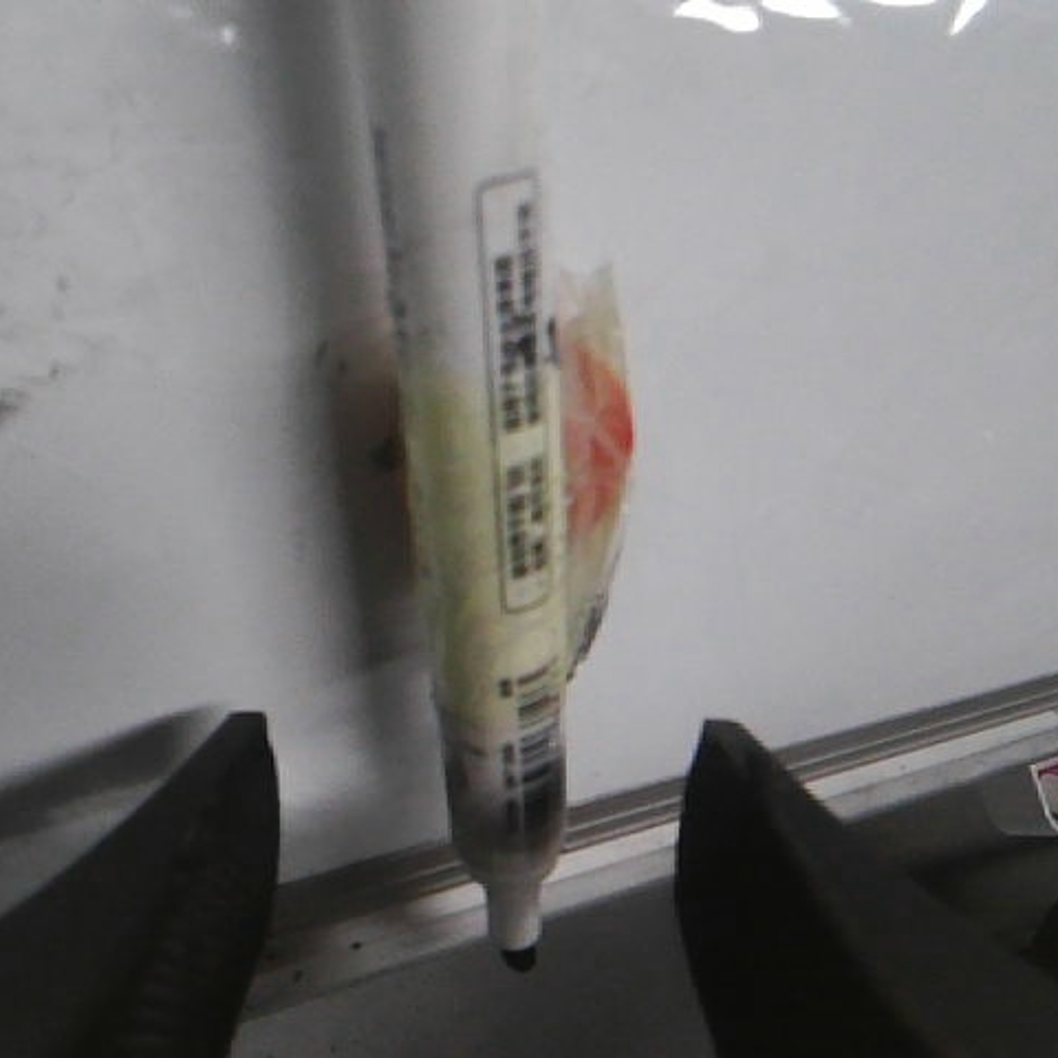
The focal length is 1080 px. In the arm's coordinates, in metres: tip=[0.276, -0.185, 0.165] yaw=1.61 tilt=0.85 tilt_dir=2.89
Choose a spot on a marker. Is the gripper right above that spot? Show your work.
Marker: at (514, 616)
Going straight down, the gripper lands at: (486, 793)
Gap right in the picture ≈ -0.003 m
Gap up in the picture ≈ 0.014 m
Picture right, in the arm's axes = (cos(yaw), sin(yaw)) = (cos(1.61), sin(1.61)) = (-0.039, 0.999)
Picture up, in the arm's axes = (-sin(yaw), cos(yaw)) = (-0.999, -0.039)
Move = gap right × picture right + gap up × picture up = -0.003 × (-0.039, 0.999) + 0.014 × (-0.999, -0.039) = (-0.014, -0.004) m
Goal = tip + move = (0.276, -0.185) + (-0.014, -0.004) = (0.262, -0.189) m
Distance to move = √((-0.014)² + (-0.004)²) = 0.015 m
Lined up (within 0.02 m)? 0.015 < 0.02, so yes
